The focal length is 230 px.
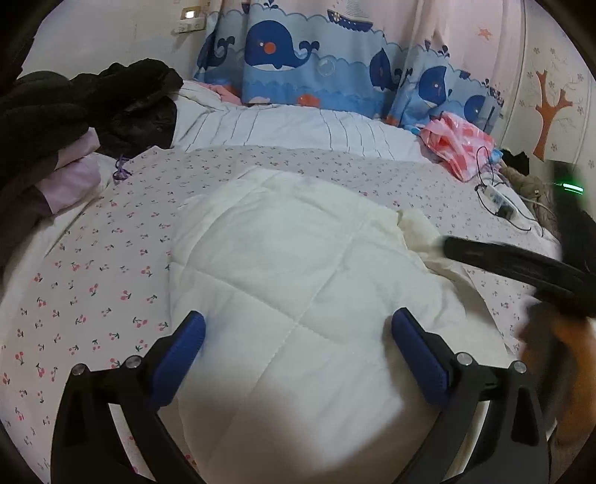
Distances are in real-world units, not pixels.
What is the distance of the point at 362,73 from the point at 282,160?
2.230ft

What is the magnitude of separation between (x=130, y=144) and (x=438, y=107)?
1.16 m

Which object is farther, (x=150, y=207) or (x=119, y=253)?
(x=150, y=207)

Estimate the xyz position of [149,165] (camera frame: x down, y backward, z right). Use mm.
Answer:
(-193, -422, -347)

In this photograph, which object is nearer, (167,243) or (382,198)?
(167,243)

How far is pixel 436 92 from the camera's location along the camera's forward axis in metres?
0.69

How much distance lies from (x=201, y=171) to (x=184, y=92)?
418mm

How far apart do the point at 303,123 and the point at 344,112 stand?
0.753 ft

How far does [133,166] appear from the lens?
40.3 cm

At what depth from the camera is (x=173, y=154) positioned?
48.0 cm

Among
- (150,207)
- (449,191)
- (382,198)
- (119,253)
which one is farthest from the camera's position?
(449,191)

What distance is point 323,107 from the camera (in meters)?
0.83

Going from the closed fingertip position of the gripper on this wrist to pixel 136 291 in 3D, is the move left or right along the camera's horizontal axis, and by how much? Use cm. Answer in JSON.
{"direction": "left", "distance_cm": 17.2}

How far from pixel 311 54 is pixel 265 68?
19.7cm

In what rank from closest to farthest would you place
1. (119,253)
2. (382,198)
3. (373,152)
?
(119,253) < (382,198) < (373,152)

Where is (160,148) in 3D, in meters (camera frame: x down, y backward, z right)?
(-0.260, -0.476, -0.361)

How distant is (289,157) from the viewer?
522 millimetres

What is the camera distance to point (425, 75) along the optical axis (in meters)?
0.65

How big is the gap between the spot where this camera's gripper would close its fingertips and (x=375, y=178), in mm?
451

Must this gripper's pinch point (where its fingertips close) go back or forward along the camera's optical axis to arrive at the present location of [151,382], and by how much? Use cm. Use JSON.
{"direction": "back", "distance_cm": 7.3}

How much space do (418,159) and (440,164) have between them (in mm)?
103

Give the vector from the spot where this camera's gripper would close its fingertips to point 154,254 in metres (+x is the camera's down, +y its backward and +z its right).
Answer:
(-0.028, -0.106, -0.175)

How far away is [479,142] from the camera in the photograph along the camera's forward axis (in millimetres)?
671

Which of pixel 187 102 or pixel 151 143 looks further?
pixel 187 102

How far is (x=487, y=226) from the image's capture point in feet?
1.43

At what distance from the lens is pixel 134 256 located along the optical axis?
0.748 ft

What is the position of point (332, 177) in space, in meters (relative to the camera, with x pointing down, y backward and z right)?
(-0.157, -0.483, 0.073)
